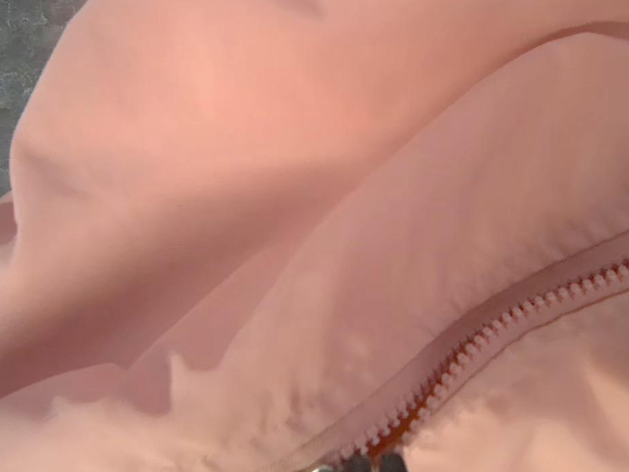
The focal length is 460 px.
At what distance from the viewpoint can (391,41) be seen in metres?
0.140

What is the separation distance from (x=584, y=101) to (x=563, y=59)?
0.52 inches

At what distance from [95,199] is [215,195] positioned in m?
0.042

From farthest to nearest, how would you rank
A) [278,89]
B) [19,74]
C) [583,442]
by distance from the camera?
1. [19,74]
2. [278,89]
3. [583,442]

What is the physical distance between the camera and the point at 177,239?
0.570 ft

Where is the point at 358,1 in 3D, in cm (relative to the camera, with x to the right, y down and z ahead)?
(1.4, -6.8, 13.8)

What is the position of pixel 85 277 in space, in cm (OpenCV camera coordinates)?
(-7.9, 1.3, 17.4)

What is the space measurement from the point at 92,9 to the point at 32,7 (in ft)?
0.475

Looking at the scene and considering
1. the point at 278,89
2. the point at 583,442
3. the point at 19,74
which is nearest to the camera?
the point at 583,442

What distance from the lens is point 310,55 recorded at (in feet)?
0.487

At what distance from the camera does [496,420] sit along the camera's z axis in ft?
0.408

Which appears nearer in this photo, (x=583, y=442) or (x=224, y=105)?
(x=583, y=442)

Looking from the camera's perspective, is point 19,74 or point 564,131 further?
point 19,74

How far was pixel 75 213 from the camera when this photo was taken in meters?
0.173

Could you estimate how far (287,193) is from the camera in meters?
0.164

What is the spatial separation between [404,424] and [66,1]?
0.273 metres

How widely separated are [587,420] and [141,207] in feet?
0.512

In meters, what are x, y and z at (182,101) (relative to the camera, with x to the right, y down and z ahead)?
(-0.044, -0.044, 0.164)

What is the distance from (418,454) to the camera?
0.401ft

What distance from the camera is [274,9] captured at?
147 millimetres

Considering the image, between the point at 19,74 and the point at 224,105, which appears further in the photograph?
the point at 19,74

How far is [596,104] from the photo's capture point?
0.383ft

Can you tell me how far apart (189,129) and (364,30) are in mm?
69
